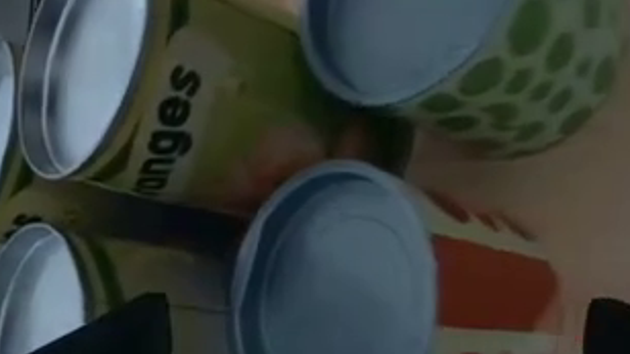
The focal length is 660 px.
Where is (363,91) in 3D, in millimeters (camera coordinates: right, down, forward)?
(12, -21, 167)

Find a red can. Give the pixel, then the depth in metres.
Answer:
(334, 299), 0.161 metres

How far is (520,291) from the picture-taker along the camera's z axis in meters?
0.158

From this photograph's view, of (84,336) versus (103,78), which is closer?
(84,336)

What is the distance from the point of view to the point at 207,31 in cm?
16.6

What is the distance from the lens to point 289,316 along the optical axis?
168mm

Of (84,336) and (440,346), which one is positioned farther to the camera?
(440,346)

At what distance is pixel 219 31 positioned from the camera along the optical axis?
0.169m

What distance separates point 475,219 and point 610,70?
2.20 inches

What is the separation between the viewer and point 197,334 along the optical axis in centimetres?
16.1

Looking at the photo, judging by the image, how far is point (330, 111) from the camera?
195mm

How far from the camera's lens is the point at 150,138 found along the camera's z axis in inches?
6.52

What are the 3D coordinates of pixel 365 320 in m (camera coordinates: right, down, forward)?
(0.012, 0.033, 0.153)

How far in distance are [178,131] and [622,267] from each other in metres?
0.117

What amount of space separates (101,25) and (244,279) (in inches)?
3.10

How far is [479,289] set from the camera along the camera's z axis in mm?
146

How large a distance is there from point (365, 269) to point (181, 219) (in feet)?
0.219

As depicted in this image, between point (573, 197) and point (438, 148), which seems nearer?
point (573, 197)
